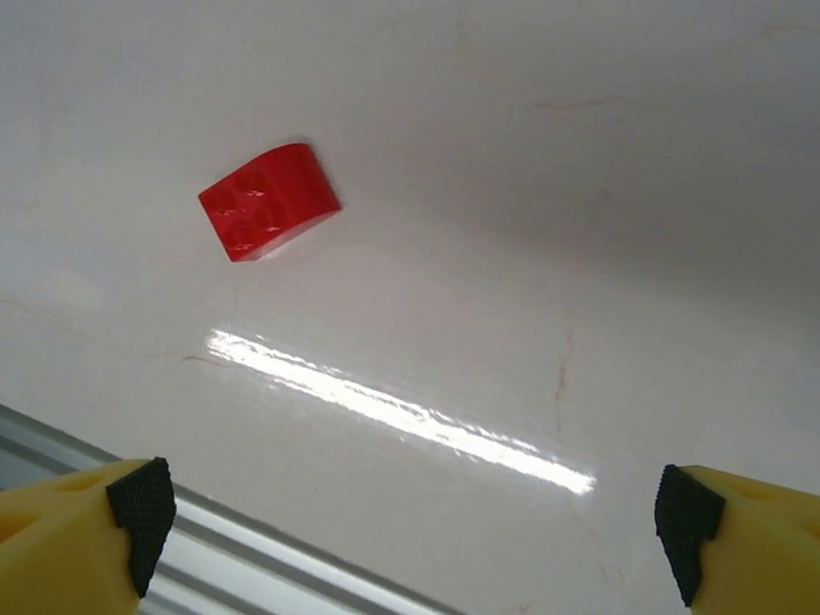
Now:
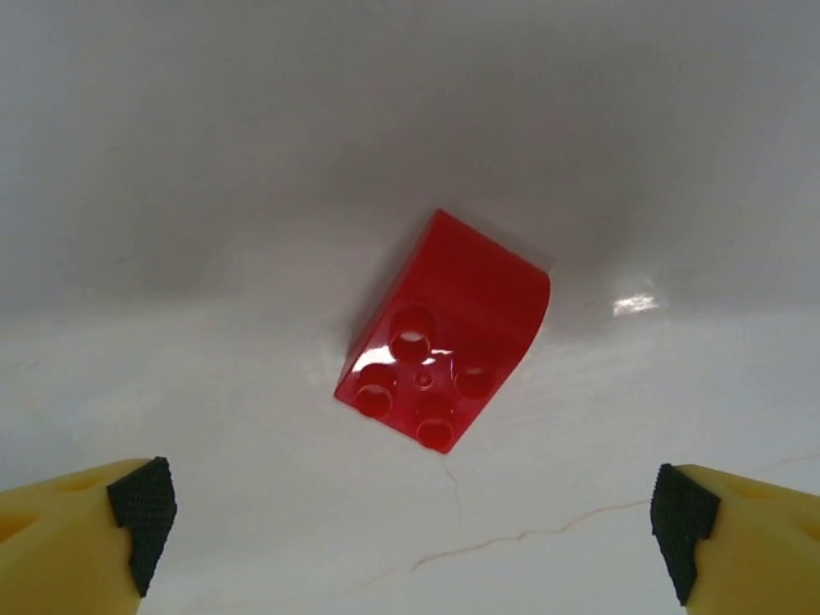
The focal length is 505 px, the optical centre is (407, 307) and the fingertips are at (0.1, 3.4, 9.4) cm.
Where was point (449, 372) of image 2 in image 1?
[257, 206]
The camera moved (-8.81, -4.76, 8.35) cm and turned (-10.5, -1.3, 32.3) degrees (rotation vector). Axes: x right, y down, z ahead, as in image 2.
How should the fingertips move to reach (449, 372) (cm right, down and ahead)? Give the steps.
Same point in image 1: (257, 206)
Lens distortion: small
With the camera's turn undone = (257, 206) rotated by (10.5, 1.3, -32.3) degrees = (206, 209)
Parallax in x = 206 − 449 = -243 px
Pixels from centre = 206 − 407 = -201 px
Depth = (focal length × move right − pixels from centre × move ahead) ÷ parallax = (505 × (-8.81) − (-201) × 8.35) ÷ (-243) = (-4449.05 − (-1678.35)) ÷ (-243) = -2770.7 ÷ (-243) = 11.4 cm
Right of the camera = (x − centre x) × depth ÷ focal length = (449 − 407) × 11.4 ÷ 505 = 0.9 cm
Down from the camera = (y − centre y) × depth ÷ focal length = (372 − 307) × 11.4 ÷ 505 = 1.5 cm
Offset = (right, down, depth) − fingertips = (0.9, 1.5, 11.4) − (0.1, 3.4, 9.4) = (0.8, -1.9, 2.0) cm
Between the fingers? no
